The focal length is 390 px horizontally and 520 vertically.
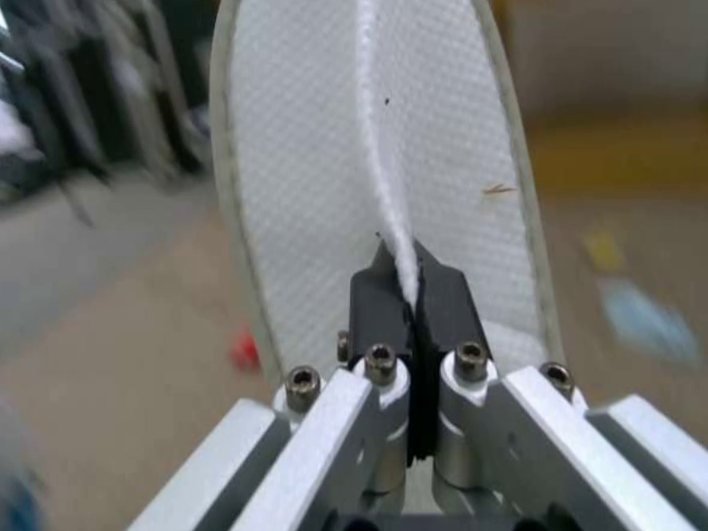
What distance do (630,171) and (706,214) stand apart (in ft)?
0.560

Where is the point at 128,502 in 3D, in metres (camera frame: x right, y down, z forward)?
(-0.383, 0.303, 0.654)

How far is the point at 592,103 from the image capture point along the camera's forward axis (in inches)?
51.85

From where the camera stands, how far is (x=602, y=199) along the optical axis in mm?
980

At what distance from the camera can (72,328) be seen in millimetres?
1243

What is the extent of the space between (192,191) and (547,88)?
1846 mm

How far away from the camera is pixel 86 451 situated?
780 mm

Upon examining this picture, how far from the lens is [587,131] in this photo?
3.823 ft

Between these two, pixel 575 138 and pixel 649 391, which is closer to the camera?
pixel 649 391

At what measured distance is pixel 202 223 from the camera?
173.9cm

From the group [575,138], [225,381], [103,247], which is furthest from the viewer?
[103,247]

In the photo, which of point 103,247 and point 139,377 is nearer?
point 139,377

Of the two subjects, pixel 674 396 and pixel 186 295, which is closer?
pixel 674 396

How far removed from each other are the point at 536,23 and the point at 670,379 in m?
1.096

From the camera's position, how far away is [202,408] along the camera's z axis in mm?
789

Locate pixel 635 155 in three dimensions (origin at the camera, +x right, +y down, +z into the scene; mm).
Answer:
(725, -212, 945)

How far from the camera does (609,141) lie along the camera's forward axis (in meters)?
1.054

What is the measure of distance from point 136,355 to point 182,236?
0.737 meters

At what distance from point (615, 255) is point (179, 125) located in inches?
82.04

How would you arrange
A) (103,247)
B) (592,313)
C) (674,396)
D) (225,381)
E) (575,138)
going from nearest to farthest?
(674,396)
(592,313)
(225,381)
(575,138)
(103,247)

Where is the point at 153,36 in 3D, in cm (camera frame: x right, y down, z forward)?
(-103.3, -88.7, 196.5)

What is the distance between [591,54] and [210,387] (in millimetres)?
1429

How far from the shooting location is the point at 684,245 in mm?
776
